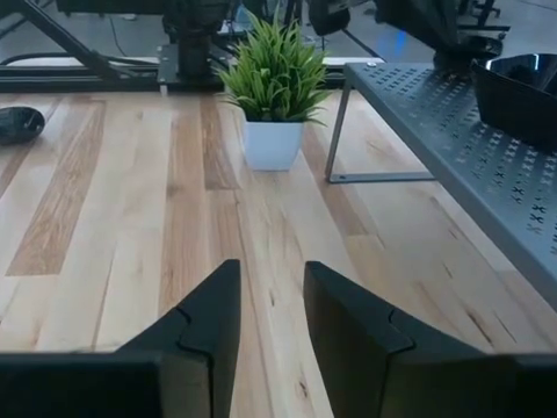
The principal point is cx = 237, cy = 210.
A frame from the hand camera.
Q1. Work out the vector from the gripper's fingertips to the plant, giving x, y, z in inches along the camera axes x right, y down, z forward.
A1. [1.1, -6.0, 10.9]

